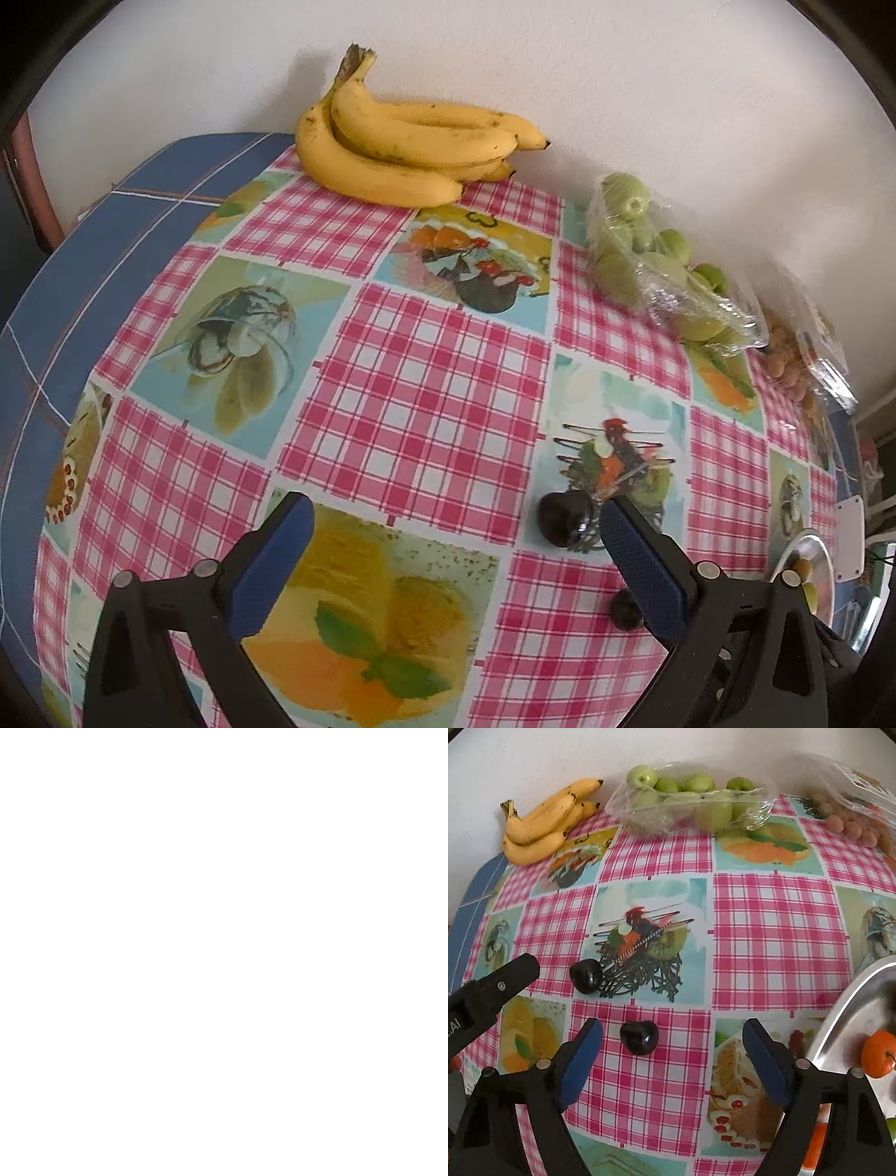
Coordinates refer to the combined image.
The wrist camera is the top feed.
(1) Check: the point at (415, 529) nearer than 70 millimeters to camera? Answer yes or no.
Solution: No.
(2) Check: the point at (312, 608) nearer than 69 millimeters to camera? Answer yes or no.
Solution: No.
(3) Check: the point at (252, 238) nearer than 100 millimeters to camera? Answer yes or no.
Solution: No.
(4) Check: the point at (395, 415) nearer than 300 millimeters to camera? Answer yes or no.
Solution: Yes.
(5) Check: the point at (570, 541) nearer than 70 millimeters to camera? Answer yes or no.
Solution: No.
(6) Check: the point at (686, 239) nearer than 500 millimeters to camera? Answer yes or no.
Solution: Yes.
